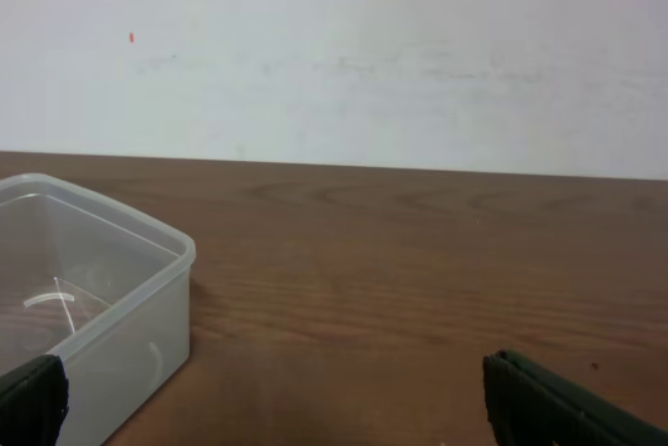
Say whether the arm needs to shift left or right to align with the box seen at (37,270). Answer in JSON.
Answer: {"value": "left"}
At what distance from the camera does the box appear? [cm] Answer in JSON.
Answer: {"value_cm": 35.2}
